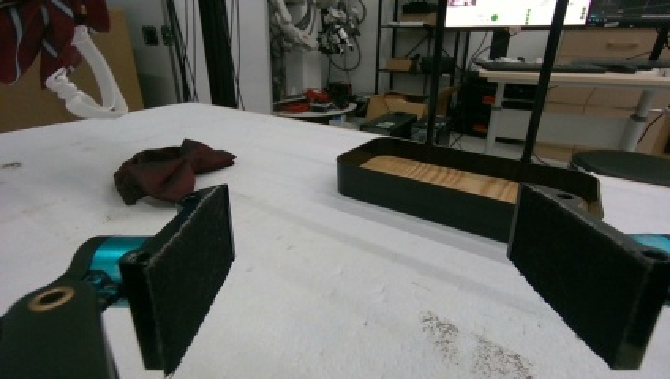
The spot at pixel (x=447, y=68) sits 268.2 cm from the camera.
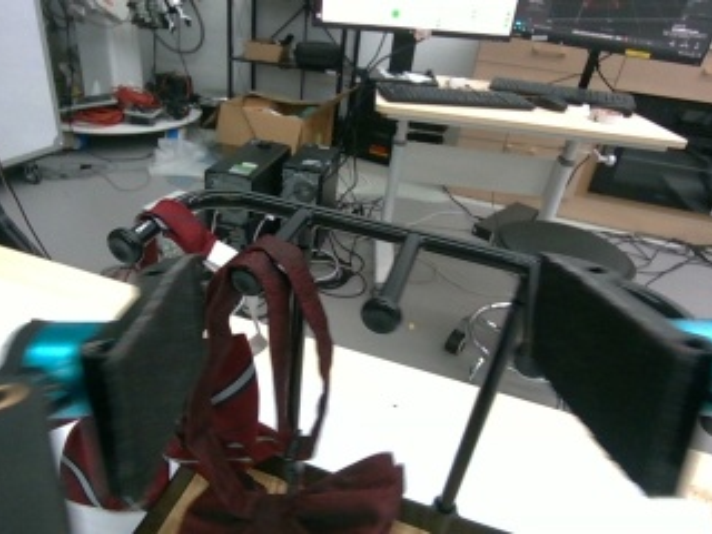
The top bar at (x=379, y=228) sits 18.4 cm from the camera.
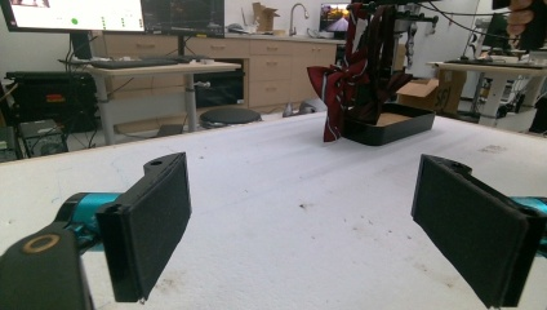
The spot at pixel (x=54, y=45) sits 228.1 cm from the camera.
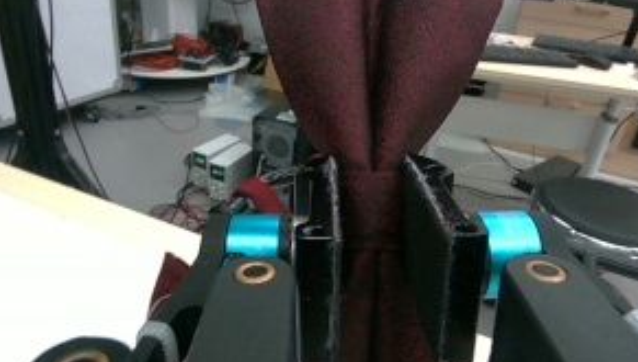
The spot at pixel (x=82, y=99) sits 220.9 cm from the camera.
